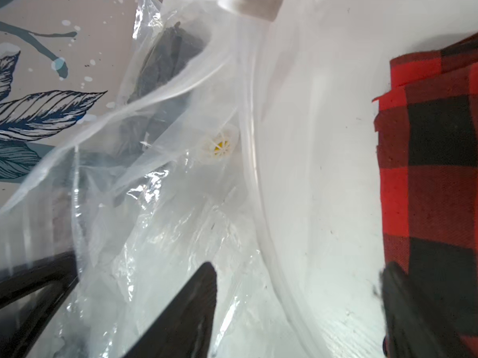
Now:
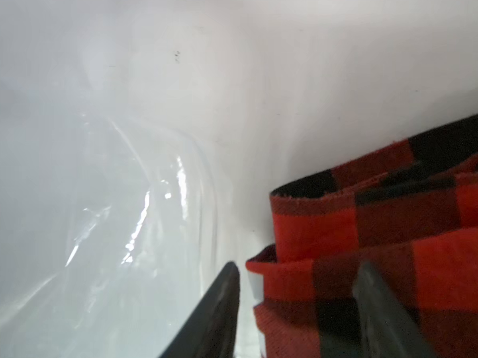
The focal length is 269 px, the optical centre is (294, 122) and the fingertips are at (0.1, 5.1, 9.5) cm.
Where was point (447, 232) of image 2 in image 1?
out of view
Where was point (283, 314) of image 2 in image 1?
[389, 116]
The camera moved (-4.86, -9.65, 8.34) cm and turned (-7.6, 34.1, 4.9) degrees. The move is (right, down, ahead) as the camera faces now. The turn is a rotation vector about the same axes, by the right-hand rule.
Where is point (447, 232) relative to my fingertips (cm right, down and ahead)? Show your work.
In image 1: out of view, so can't triangulate
Depth by eye ≈ 9.8 cm
Right of the camera ≈ 5.6 cm
Down from the camera ≈ 3.8 cm
From the fingertips = (right, down, depth) − fingertips = (5.6, 3.8, 9.8) − (0.1, 5.1, 9.5) = (5.5, -1.3, 0.3) cm
If I closed now, would that point be between the fingertips? no
